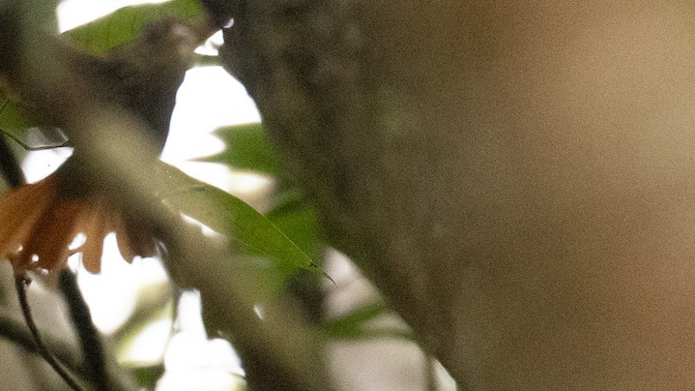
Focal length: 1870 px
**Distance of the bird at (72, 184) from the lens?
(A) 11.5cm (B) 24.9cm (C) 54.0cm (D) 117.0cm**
D

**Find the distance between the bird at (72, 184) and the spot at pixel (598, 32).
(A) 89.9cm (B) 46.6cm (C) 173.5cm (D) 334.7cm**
B

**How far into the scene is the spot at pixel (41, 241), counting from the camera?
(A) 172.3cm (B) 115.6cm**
B

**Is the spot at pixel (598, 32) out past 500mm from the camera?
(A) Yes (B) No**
A

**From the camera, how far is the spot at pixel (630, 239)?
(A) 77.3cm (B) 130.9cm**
A

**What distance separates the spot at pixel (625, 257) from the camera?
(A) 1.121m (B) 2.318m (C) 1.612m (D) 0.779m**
D

